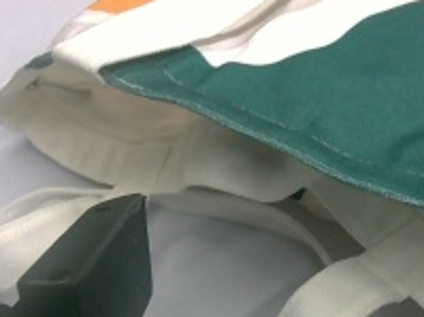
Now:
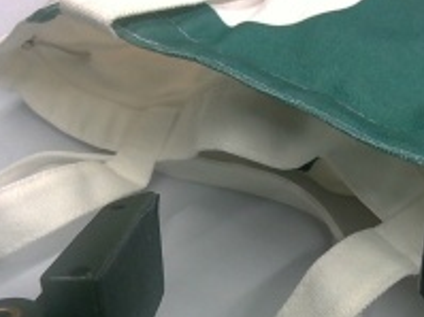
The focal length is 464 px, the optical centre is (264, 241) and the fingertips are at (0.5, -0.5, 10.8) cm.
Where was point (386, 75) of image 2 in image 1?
[361, 110]
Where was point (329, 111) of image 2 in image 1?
[301, 148]
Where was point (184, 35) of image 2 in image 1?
[169, 77]
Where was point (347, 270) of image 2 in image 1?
[326, 299]
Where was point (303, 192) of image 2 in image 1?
[293, 221]
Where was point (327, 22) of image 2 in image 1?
[306, 60]
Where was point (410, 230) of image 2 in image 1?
[393, 258]
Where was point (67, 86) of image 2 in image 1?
[69, 123]
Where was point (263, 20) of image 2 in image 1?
[245, 60]
